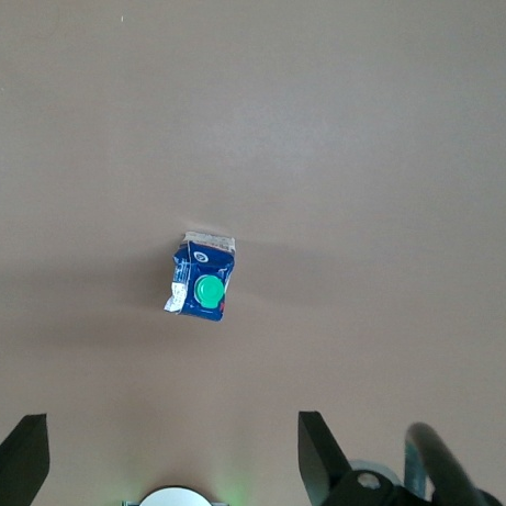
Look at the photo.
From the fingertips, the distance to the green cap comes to 29.5 centimeters.
